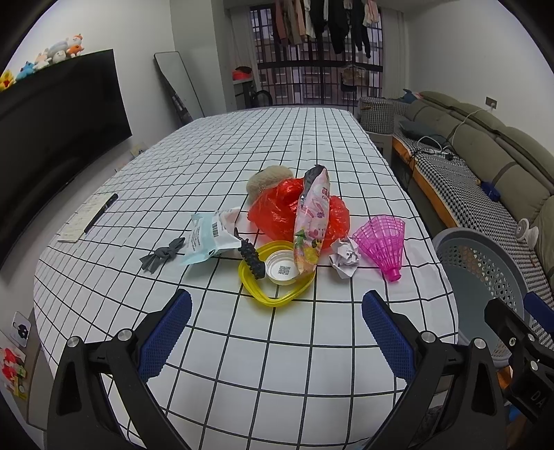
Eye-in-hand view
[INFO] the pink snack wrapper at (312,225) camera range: 20.0 cm
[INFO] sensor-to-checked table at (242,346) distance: 17.4 cm
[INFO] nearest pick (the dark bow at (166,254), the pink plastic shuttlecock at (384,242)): the pink plastic shuttlecock
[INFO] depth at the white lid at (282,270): 22.8 cm
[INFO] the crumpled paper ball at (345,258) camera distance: 20.8 cm
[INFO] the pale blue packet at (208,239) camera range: 23.0 cm
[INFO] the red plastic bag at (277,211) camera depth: 23.6 cm
